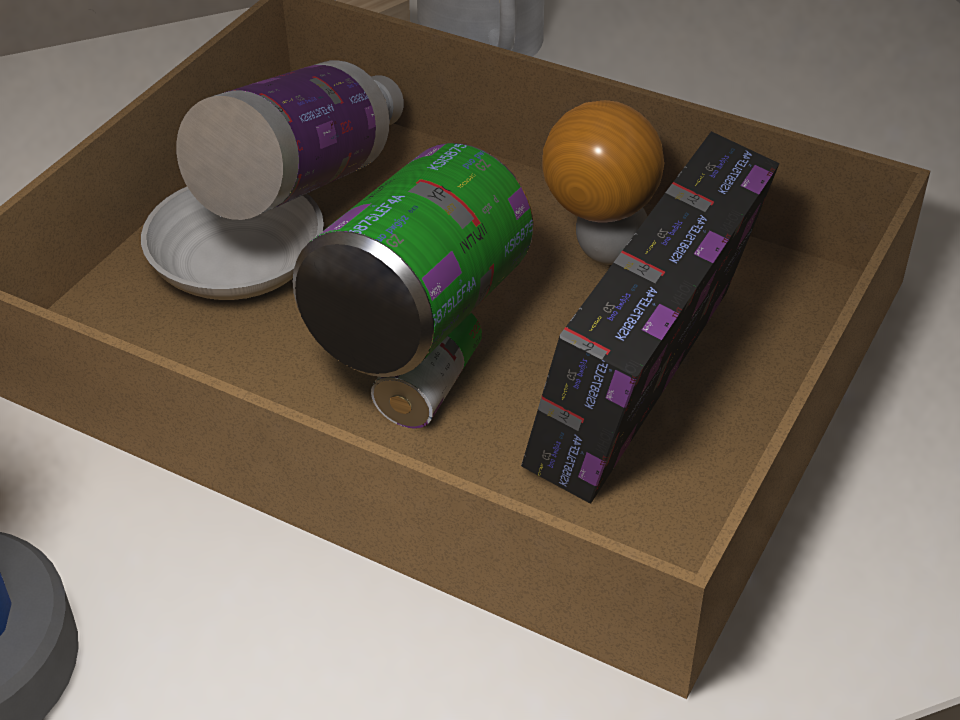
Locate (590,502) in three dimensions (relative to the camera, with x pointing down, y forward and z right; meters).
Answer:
(0.066, 0.682, 0.051)

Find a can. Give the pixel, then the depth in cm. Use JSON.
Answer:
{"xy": [413, 259], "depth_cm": 64.2}

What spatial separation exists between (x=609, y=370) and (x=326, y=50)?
0.368 m

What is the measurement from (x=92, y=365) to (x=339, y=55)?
0.300 m

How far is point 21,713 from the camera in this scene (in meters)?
0.587

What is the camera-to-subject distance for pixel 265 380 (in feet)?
2.440

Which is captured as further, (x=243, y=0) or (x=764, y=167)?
(x=243, y=0)

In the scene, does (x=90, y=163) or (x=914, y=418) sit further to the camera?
(x=90, y=163)

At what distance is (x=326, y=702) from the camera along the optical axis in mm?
610

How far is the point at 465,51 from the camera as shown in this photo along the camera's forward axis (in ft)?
2.760

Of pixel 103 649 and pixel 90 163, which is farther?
pixel 90 163

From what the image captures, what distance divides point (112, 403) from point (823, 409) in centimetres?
33.4

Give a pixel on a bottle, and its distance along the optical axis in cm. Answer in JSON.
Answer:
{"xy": [284, 136], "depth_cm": 71.6}

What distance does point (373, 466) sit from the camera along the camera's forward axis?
2.020 ft

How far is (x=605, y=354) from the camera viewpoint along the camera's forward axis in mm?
618

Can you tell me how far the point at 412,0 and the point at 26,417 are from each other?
43.8cm

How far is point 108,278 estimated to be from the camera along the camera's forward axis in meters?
0.802

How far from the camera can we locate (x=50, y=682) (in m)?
0.597

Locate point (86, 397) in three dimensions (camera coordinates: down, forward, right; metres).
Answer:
(0.018, 0.699, -0.187)
